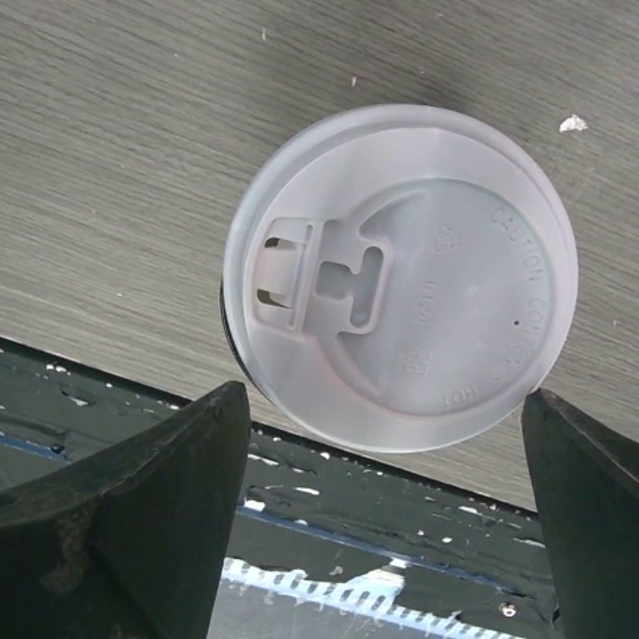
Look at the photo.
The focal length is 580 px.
How far from the tips of my gripper is the white lid? [cm]

3.5

